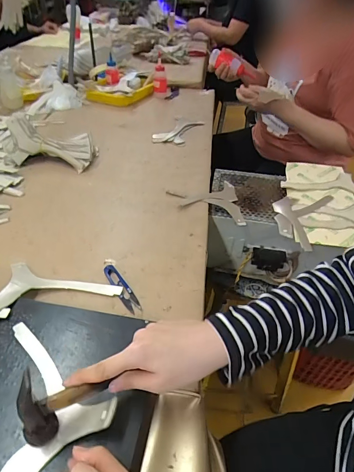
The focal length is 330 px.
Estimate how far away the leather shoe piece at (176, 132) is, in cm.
102.9
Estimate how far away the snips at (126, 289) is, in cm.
52.0
